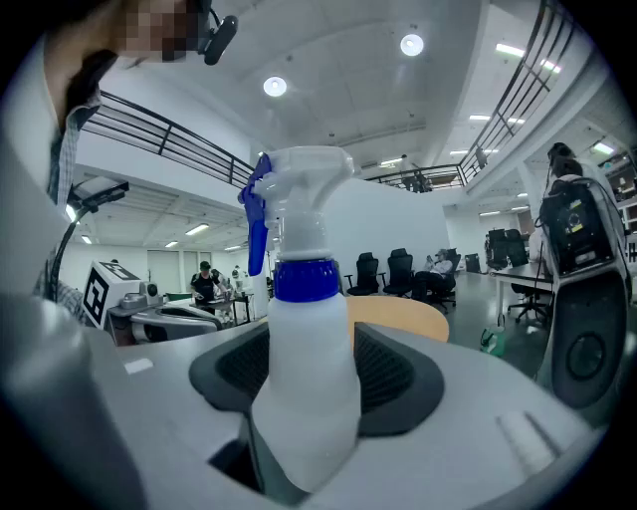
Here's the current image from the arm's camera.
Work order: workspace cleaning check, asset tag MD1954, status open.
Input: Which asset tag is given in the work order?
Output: The asset tag in the work order is MD1954.
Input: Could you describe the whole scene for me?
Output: A spray bottle stands in the foreground on a light-coloured surface, seen through a round wide-angle view. Behind it is a bright, open indoor workspace with black office chairs, tables and a few people. Railings run along an upper level beneath a white ceiling with lights.
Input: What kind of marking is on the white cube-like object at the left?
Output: A bold black-and-white square pattern
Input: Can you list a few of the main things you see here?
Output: Spray bottle, table, office chairs, people, railings, ceiling lights
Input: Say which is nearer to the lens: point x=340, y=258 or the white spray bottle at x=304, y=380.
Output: The white spray bottle at x=304, y=380
